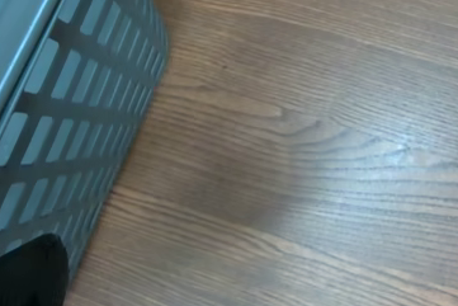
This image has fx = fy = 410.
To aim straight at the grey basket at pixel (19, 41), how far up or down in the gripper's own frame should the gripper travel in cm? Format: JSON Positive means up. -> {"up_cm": 2.9}
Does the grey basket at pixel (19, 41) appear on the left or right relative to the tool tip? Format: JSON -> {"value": "left"}
